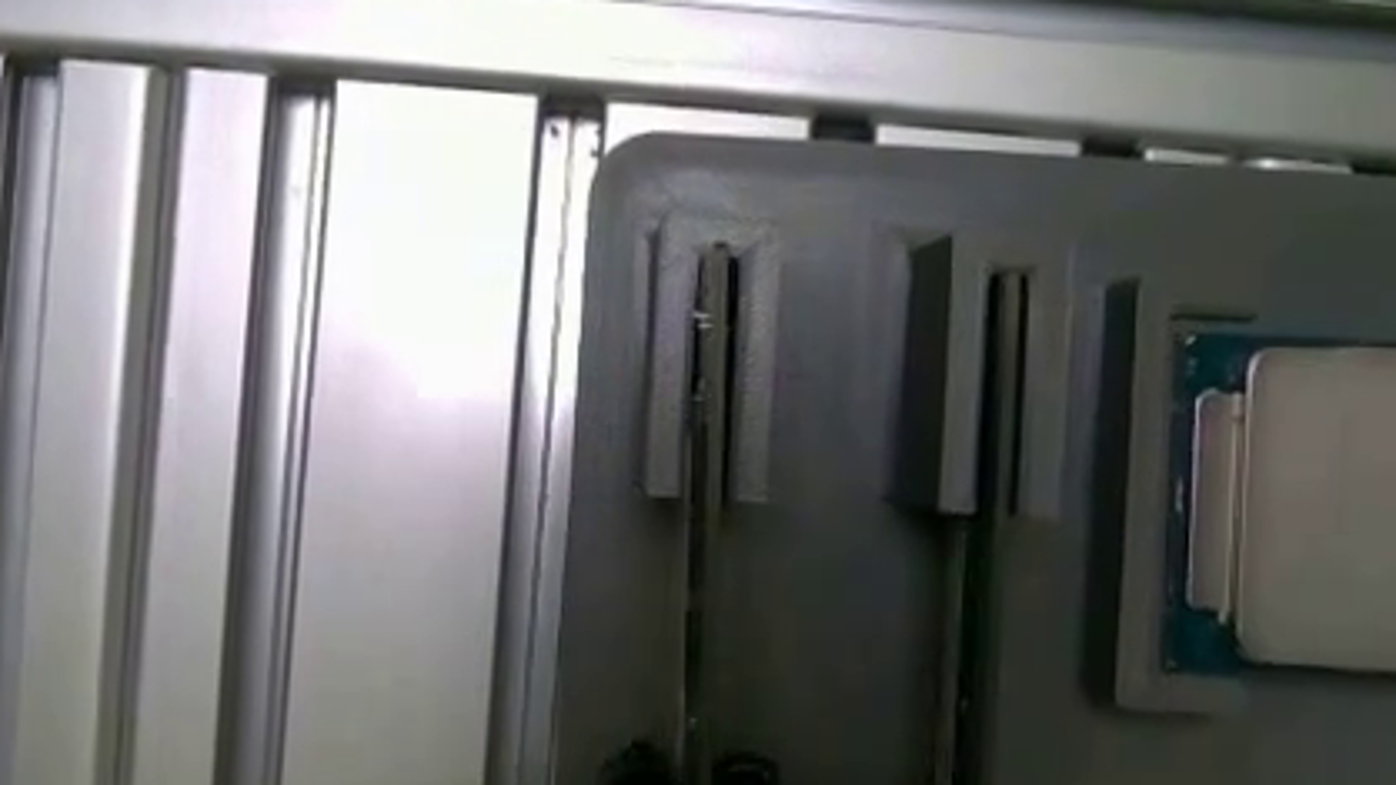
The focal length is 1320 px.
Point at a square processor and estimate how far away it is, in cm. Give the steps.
Pixel: (1367, 496)
Edge pixels: (1362, 673), (1374, 346)
Span in pixels = √((1374 − 1362)² + (673 − 346)²) = 327 px
Physical span ≈ 4.2 cm
Depth = focal length × physical span ÷ span in pixels = 1320 × 4.2 ÷ 327 = 17.0 cm
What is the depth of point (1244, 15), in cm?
19.5
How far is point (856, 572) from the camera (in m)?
0.182
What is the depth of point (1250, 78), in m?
0.191
